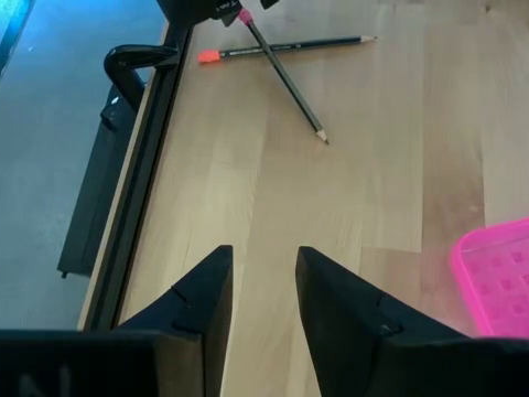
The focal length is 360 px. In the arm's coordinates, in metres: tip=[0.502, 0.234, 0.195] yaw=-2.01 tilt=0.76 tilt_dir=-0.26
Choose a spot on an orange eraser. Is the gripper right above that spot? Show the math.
Orange eraser: at (207, 57)
Spot straight below the gripper: (287, 317)
Offset right in the image ≈ -0.067 m
Offset up in the image ≈ 0.262 m
Image right, in the arm's axes = (cos(yaw), sin(yaw)) = (cos(-2.01), sin(-2.01)) = (-0.425, -0.905)
Image up, in the arm's axes = (-sin(yaw), cos(yaw)) = (0.905, -0.425)
Move = offset right × image right + offset up × image up = -0.067 × (-0.425, -0.905) + 0.262 × (0.905, -0.425) = (0.266, -0.051) m
New position = tip + move = (0.502, 0.234) + (0.266, -0.051) = (0.768, 0.183) m
Distance to move = √(0.266² + (-0.051)²) = 0.271 m
Lined up (within 0.02 m)? 0.271 ≥ 0.02, so no
